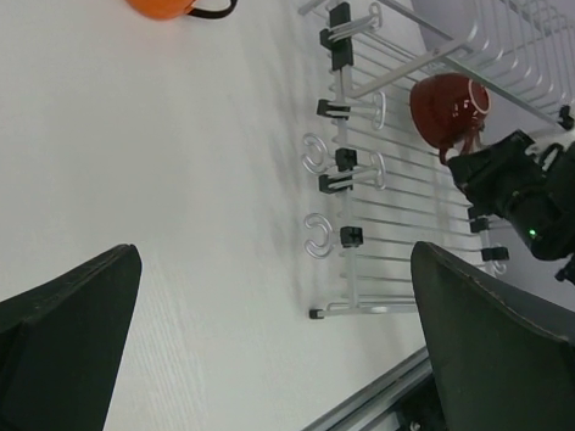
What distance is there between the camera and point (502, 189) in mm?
548

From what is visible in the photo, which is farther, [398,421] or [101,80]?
[398,421]

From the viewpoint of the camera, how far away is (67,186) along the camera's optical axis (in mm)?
415

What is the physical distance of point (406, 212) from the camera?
718mm

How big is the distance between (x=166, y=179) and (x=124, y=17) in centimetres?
17.7

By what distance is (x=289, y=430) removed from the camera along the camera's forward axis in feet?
1.703

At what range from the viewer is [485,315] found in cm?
9.8

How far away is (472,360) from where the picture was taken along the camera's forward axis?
10.6 centimetres

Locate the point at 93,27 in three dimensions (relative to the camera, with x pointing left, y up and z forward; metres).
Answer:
(0.194, 0.187, 0.457)

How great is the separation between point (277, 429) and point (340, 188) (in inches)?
10.59

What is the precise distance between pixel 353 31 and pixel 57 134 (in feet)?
1.159

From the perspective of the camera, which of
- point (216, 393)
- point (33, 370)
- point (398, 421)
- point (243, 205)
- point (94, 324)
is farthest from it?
point (398, 421)

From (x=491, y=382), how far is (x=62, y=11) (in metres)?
0.486

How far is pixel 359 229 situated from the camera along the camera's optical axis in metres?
0.516

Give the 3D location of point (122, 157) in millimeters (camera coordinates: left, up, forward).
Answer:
(160, 56, 453)

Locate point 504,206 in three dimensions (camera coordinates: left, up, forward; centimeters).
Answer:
(-24.6, 1.1, 54.6)

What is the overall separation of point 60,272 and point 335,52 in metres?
0.400

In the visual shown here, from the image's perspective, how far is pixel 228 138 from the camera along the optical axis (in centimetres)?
53.8

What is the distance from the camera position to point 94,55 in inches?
17.82

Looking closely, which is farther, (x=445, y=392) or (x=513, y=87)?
(x=513, y=87)

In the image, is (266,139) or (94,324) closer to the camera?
(94,324)

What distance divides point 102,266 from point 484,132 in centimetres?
85.8

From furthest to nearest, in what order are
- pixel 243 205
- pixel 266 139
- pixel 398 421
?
pixel 398 421 > pixel 266 139 > pixel 243 205
